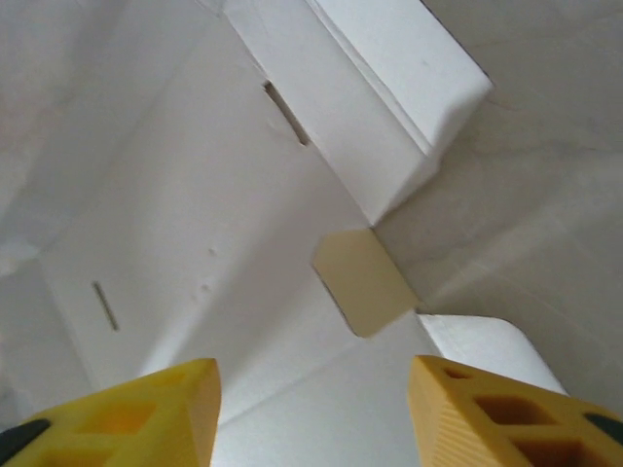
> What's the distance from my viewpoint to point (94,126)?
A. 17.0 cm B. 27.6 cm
B. 27.6 cm
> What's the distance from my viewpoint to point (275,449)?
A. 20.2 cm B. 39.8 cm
A. 20.2 cm
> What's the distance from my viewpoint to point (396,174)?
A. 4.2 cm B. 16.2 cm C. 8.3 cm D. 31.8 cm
B. 16.2 cm
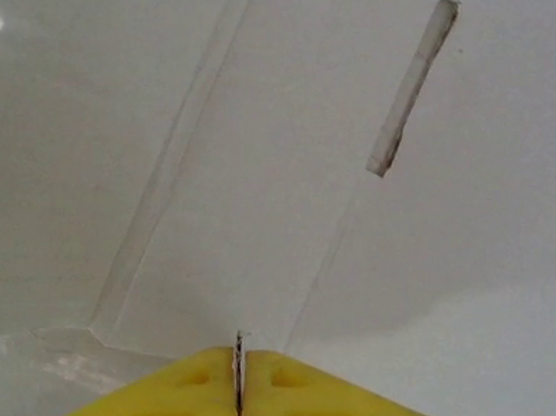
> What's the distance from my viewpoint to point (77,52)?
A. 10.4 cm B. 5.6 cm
A. 10.4 cm
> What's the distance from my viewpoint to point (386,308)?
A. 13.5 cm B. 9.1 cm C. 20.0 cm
A. 13.5 cm
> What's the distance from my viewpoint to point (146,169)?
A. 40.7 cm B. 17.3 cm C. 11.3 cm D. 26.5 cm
C. 11.3 cm
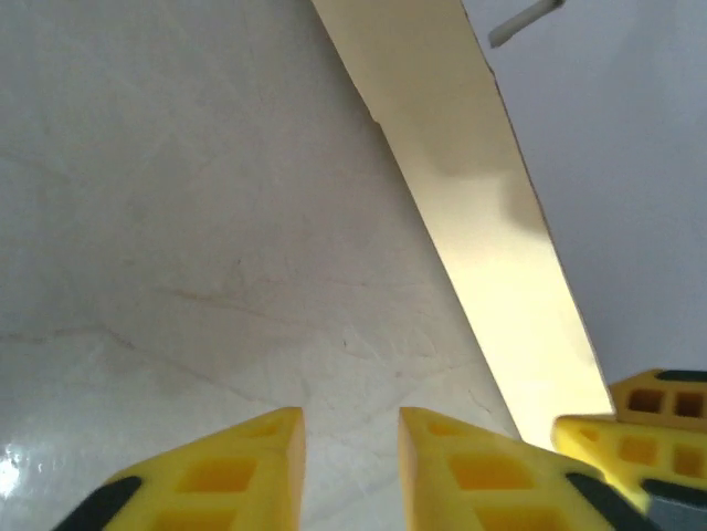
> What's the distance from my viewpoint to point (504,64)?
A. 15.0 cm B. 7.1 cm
A. 15.0 cm
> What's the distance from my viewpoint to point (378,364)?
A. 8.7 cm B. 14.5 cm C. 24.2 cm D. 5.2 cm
B. 14.5 cm
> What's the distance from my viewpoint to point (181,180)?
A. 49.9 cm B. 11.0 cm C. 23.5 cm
B. 11.0 cm
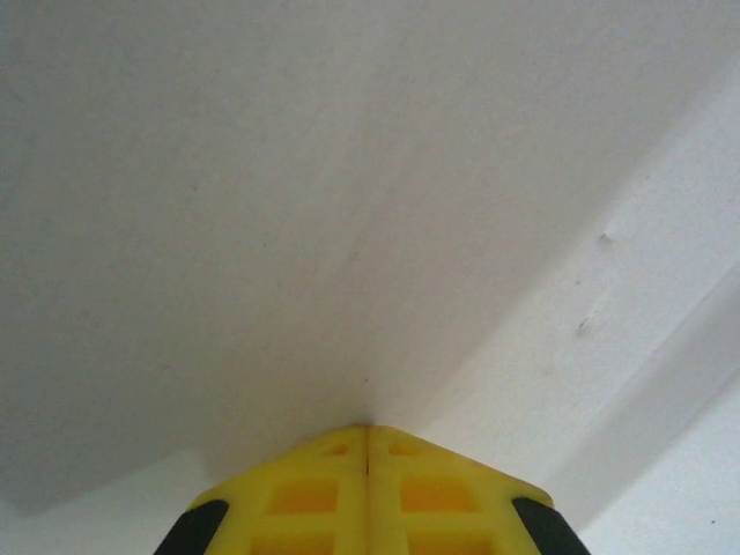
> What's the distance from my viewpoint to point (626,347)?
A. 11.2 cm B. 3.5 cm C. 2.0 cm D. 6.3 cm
A. 11.2 cm
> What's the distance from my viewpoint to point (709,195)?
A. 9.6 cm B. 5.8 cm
A. 9.6 cm
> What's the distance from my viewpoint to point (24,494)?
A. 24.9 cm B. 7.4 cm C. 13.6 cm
B. 7.4 cm
